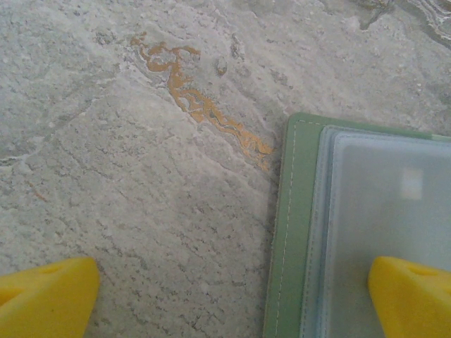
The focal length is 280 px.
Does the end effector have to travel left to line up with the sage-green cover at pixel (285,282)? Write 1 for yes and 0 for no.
0
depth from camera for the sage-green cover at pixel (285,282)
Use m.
approx. 0.098 m
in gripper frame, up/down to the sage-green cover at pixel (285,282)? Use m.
down by 0.007 m
